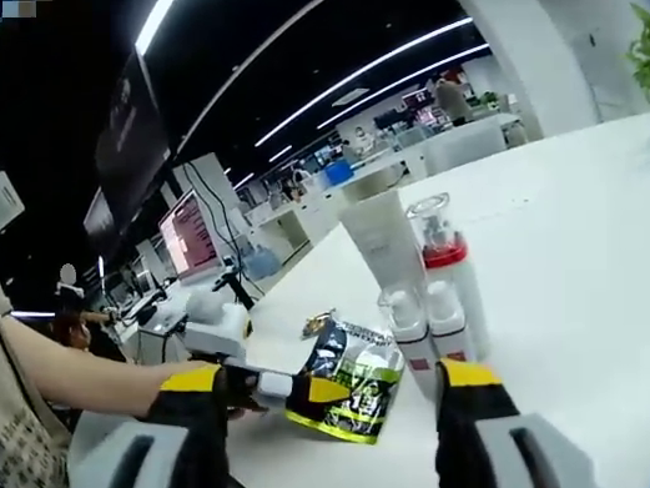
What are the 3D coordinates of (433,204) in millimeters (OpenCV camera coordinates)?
(87, -33, 197)

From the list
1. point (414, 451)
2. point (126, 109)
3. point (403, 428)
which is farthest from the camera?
point (126, 109)

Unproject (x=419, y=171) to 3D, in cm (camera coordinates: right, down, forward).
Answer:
(85.9, -66.4, 221.5)

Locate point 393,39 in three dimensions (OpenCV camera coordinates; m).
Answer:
(1.099, -3.368, 3.214)

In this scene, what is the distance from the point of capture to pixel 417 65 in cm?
438.0

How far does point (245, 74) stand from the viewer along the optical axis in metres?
2.91

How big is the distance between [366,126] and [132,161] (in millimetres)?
5211

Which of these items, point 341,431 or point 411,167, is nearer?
point 341,431

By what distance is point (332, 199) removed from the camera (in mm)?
2886

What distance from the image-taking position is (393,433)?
0.19 meters

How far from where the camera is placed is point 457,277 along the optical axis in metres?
0.19

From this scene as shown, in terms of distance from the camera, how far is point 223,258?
649 millimetres

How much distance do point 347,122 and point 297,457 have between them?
5615 millimetres

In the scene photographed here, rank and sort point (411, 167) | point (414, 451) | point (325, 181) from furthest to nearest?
point (325, 181), point (411, 167), point (414, 451)

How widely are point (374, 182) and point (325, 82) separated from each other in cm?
243.6

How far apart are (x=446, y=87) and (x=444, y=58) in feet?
6.82

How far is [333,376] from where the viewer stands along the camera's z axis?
259 mm

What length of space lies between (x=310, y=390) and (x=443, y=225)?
19.7cm

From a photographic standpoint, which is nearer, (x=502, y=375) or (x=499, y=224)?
(x=502, y=375)

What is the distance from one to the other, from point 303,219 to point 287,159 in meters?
2.52

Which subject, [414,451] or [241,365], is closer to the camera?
[414,451]

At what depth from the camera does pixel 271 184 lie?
5.31 m

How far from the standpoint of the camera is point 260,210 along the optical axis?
3.96 metres
